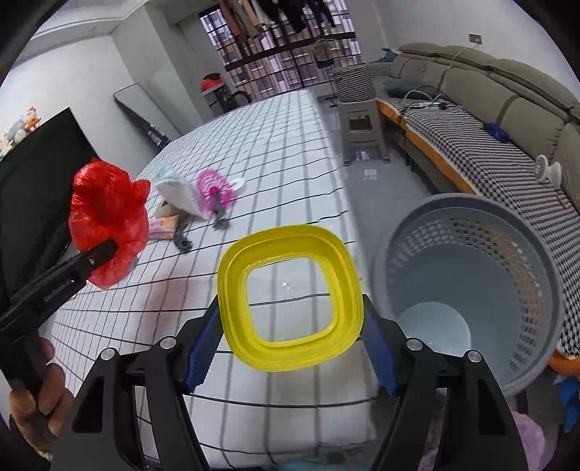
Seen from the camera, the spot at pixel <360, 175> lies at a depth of 150.2 centimeters.
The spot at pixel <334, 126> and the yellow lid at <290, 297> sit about 244.7 centimeters from each other.
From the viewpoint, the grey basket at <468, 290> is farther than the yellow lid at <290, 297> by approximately 11.5 centimeters.
